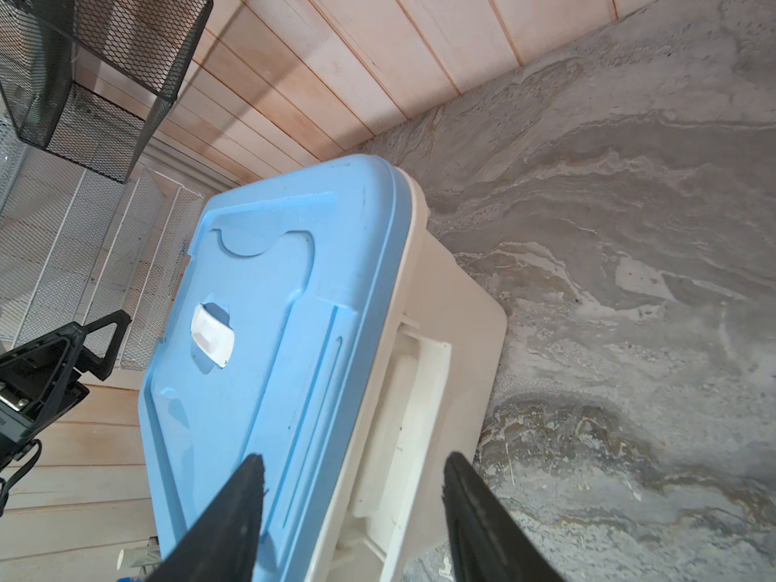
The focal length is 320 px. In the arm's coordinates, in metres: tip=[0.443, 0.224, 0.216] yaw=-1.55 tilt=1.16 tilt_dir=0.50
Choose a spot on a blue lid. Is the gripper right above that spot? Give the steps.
Blue lid: pixel (299, 241)
Going straight down, the gripper lands at: (565, 467)
Offset right in the image ≈ -0.054 m
Offset up in the image ≈ 0.108 m
Image right, in the arm's axes = (cos(yaw), sin(yaw)) = (cos(-1.55), sin(-1.55)) = (0.021, -1.000)
Image up, in the arm's axes = (-sin(yaw), cos(yaw)) = (1.000, 0.021)
Move = offset right * image right + offset up * image up = -0.054 * (0.021, -1.000) + 0.108 * (1.000, 0.021) = (0.107, 0.056) m
New position = tip + move = (0.443, 0.224) + (0.107, 0.056) = (0.550, 0.280) m
Length of the move = sqrt(0.107^2 + 0.056^2) = 0.121 m
Lined up (within 0.02 m)? 0.121 >= 0.02, so no
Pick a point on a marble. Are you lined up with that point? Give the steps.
Marble: pixel (628, 178)
Going straight down, the gripper lands at: (565, 467)
Offset right in the image ≈ 0.093 m
Offset up in the image ≈ 0.173 m
Image right, in the arm's axes = (cos(yaw), sin(yaw)) = (cos(-1.55), sin(-1.55)) = (0.021, -1.000)
Image up, in the arm's axes = (-sin(yaw), cos(yaw)) = (1.000, 0.021)
Move = offset right * image right + offset up * image up = 0.093 * (0.021, -1.000) + 0.173 * (1.000, 0.021) = (0.175, -0.089) m
New position = tip + move = (0.443, 0.224) + (0.175, -0.089) = (0.618, 0.135) m
Length of the move = sqrt(0.175^2 + (-0.089)^2) = 0.196 m
Lined up (within 0.02 m)? 0.196 >= 0.02, so no
